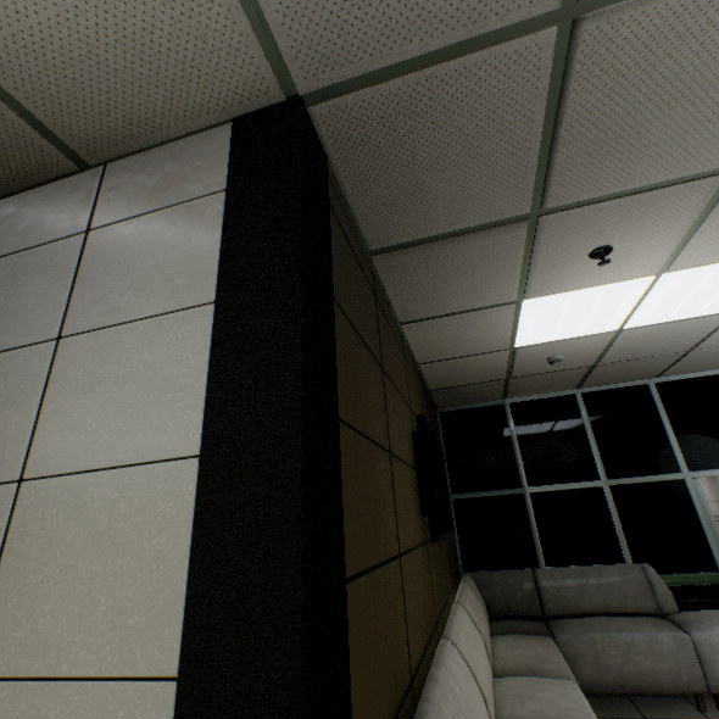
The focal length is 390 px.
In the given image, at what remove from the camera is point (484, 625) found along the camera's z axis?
140 inches

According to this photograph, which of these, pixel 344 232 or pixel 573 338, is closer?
pixel 344 232

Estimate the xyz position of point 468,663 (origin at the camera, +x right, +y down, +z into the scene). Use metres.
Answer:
(0.64, 1.76, 2.28)

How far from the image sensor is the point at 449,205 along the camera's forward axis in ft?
6.80

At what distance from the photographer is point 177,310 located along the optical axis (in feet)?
4.28

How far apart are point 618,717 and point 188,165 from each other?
17.7 feet

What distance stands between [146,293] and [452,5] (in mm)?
1409

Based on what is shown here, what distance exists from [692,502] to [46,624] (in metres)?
6.18

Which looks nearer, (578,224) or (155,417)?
(155,417)

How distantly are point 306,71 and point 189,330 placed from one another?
41.0 inches

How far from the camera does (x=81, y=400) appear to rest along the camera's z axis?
1.28m

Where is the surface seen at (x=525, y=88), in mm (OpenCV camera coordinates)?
(664, -1081, 1513)

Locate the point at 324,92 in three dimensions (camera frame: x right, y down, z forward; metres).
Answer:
(-0.13, -1.04, 1.50)

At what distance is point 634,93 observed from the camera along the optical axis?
155 cm

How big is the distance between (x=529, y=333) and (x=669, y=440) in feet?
9.96

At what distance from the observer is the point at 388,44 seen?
4.43ft

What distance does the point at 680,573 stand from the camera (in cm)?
450

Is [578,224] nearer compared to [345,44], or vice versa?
[345,44]

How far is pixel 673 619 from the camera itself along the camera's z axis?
13.2 ft

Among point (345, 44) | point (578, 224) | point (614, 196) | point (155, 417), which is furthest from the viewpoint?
point (578, 224)

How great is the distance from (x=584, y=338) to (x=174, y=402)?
3.87 m

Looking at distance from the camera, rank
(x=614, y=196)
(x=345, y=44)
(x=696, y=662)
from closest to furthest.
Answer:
(x=345, y=44)
(x=614, y=196)
(x=696, y=662)

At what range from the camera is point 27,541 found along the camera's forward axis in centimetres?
115
